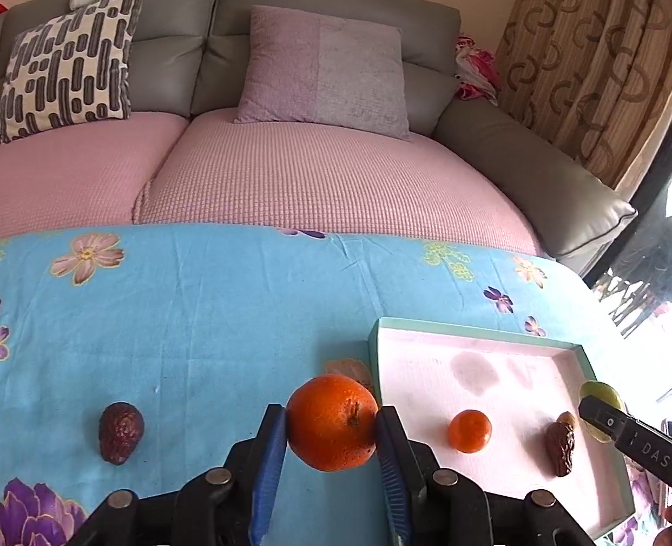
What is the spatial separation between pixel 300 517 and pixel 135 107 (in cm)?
92.6

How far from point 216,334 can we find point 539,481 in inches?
12.73

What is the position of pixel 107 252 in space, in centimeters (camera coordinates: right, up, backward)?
(-24.1, 3.1, -29.4)

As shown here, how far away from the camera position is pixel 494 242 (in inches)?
21.75

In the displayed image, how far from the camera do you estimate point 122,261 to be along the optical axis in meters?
0.291

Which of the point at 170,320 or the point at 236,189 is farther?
the point at 236,189

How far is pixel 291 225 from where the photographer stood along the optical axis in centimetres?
43.0

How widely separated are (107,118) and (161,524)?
0.837 meters

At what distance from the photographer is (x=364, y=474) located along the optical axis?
0.671ft

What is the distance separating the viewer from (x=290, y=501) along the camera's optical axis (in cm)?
17.9

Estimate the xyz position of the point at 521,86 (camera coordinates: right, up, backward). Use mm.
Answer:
(747, 800, -1056)

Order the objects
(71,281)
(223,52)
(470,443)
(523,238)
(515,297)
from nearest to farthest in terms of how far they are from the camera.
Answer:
(470,443) < (71,281) < (515,297) < (523,238) < (223,52)

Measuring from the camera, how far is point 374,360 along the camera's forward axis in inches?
10.26

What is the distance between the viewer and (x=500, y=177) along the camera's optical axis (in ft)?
2.387

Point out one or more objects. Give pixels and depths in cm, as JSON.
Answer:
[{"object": "blue cloth", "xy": [186, 335], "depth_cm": 25.4}, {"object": "orange", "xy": [333, 423], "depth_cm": 10.8}]

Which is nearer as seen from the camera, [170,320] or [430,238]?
[170,320]

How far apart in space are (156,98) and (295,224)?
636mm

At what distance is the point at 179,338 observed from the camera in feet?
0.822
